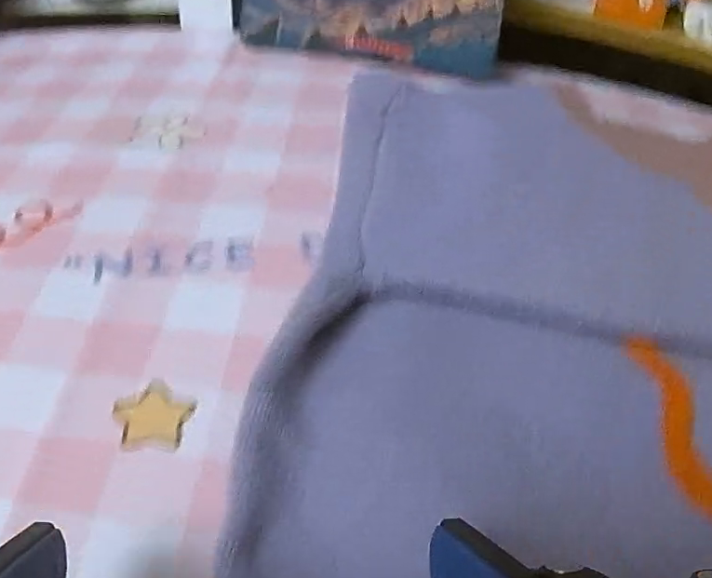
Give me the range from the camera to the spot at <176, 26>. Report lengths in centimetres.
Answer: Roughly 47.6 cm.
How far from the camera would you say the spot at <22, 471> is? Report lengths in centimetres.
Answer: Roughly 18.4 cm.
Less than 20 cm between the lens and the spot at <249, 90>?
Answer: No.
Verify: the spot at <366, 242> has smaller depth from the camera than the spot at <603, 437>.
Answer: No.
Is the spot at <608, 542> more distant from the camera than 31 cm?
Answer: No.
Please report the distance between the lens and the spot at <678, 276>. Report lengths in centimetres.
Answer: Roughly 27.0 cm.
Can you measure the spot at <176, 26> to the spot at <22, 471>? Report lengths in centimetres.
Answer: Roughly 38.5 cm.
Find the real distance, not the image one, between the spot at <608, 542> and the spot at <603, 437>. Report lengths in centimetres.
Answer: Roughly 3.7 cm.
